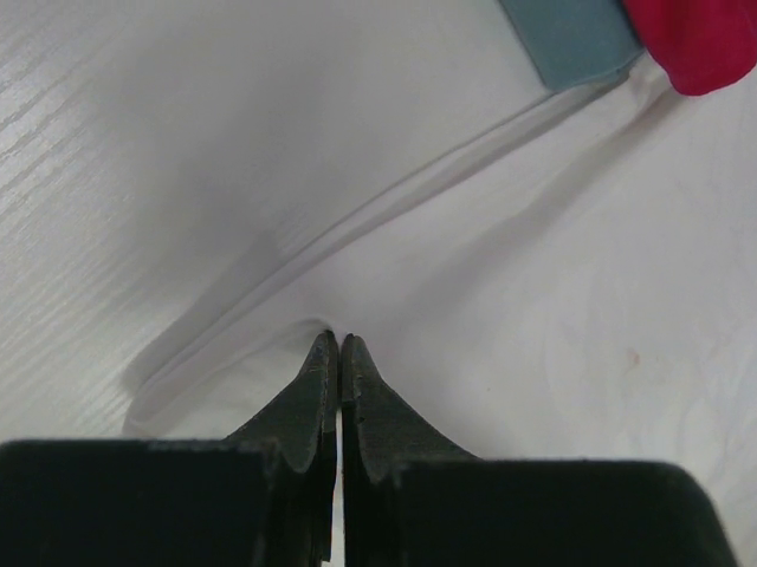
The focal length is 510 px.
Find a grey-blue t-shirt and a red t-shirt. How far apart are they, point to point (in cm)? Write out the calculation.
Grey-blue t-shirt: pixel (573, 41), depth ~ 18.0 cm
Red t-shirt: pixel (697, 41), depth ~ 16.2 cm
Difference in the image plane ~ 3.3 cm
Depth difference = 18.0 - 16.2 = 1.8 cm
Straight-line distance = sqrt(difference in the image plane**2 + depth difference**2) = sqrt(3.3**2 + 1.8**2) = 3.8 cm
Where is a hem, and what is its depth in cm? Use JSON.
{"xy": [389, 207], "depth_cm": 19.4}
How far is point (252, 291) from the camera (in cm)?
18.3
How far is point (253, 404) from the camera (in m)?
0.197
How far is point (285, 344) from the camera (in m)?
0.194
